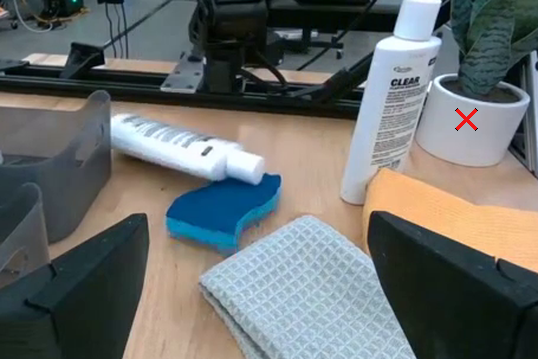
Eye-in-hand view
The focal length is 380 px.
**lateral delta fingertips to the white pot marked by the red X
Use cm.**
right: 24.7

